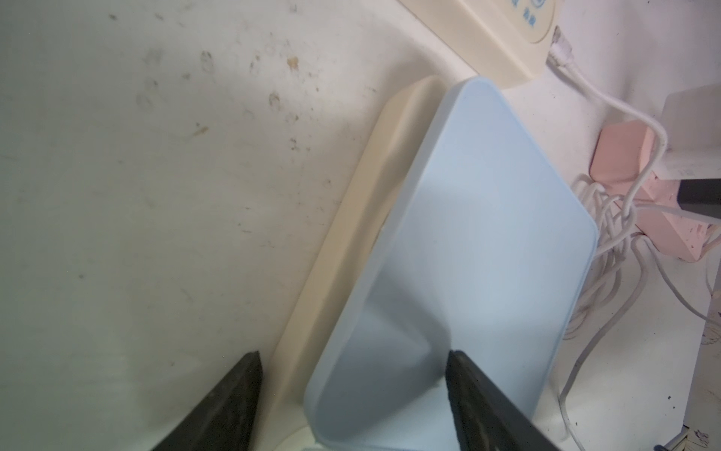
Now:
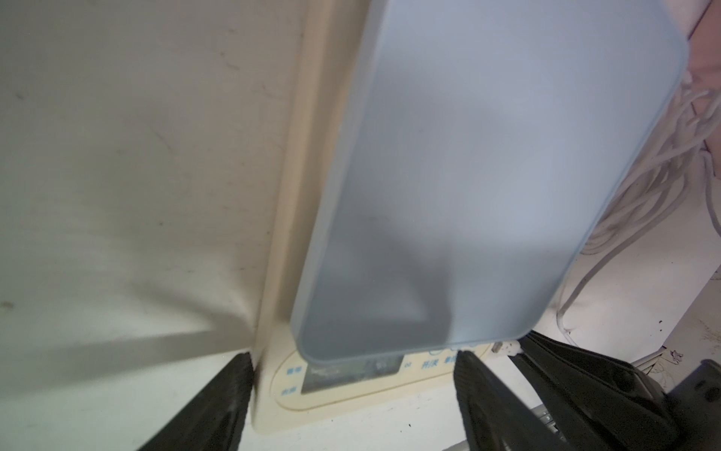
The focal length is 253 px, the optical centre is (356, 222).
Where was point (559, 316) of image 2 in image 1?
[561, 401]
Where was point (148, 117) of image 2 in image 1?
[181, 281]
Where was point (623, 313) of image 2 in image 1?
[626, 393]
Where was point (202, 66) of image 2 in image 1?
[228, 239]
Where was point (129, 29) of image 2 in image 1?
[179, 224]
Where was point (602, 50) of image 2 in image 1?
[518, 203]
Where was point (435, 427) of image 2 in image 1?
out of view
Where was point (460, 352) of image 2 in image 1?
on the gripper
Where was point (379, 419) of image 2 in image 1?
out of view
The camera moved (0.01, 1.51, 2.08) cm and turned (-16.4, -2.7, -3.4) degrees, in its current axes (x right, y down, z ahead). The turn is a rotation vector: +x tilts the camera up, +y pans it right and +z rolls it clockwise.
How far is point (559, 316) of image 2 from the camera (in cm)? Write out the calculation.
In image 1: (561, 401)
Lens distortion: small, but non-square pixels can throw off triangulation
Depth ≈ 23.1 cm
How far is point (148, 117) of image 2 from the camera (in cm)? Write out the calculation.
In image 1: (181, 281)
Lens distortion: small
Without the rotation = (181, 281) rotated by (16.4, 2.7, 3.4) degrees = (200, 197)
Shift in y = 197 - 117 = 80 px
Pixels from centre = 197 - 222 = -25 px
Depth = (focal length × move down - pixels from centre × move ahead) / shift = (253 × 1.51 - (-25) × 2.08) / 80 = (382.03 - (-52)) / 80 = 434.03 / 80 = 5.4 cm
